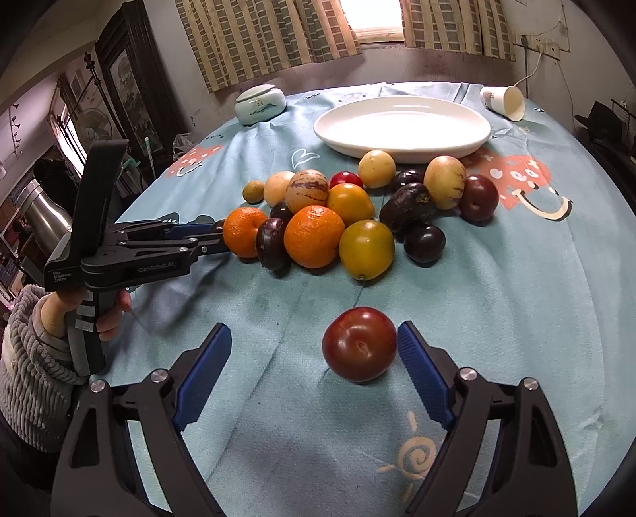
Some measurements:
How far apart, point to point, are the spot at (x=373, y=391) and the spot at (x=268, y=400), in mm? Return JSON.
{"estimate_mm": 63}
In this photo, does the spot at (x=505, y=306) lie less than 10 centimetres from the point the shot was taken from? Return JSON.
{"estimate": false}
